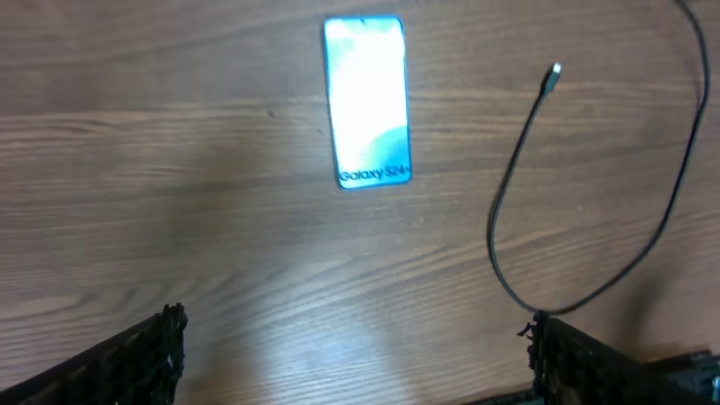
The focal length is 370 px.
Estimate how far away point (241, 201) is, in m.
0.347
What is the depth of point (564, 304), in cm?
44.6
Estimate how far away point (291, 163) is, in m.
0.350
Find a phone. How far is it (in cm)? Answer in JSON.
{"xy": [366, 69], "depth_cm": 34.0}
